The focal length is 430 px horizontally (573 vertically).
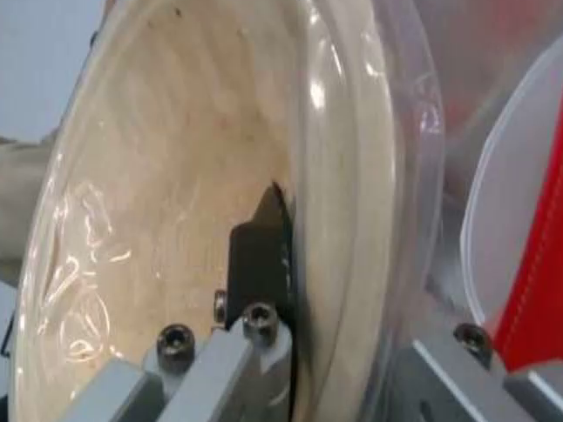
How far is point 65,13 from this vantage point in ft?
8.71

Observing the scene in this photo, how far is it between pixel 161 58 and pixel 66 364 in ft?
0.37

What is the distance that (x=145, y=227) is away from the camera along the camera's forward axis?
198mm

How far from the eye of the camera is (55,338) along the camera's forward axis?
0.19 m

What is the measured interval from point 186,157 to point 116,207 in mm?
44

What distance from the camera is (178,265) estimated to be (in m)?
0.19

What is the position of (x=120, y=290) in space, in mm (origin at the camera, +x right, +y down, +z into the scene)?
(-76, 28, 195)

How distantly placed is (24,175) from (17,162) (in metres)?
0.03

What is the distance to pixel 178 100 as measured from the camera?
0.613ft

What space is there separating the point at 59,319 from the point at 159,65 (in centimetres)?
10.3

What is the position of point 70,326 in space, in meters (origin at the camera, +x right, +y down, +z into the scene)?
(-0.100, 0.041, 0.193)

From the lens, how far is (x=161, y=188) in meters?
0.20

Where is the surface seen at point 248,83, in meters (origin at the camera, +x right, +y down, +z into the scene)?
(-0.013, -0.037, 0.166)

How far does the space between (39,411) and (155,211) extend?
84 mm

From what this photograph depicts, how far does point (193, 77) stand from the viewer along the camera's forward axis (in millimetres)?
180

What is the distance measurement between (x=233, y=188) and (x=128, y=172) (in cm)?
5.9

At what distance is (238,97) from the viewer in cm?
17.1

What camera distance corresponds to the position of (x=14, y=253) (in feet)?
2.57
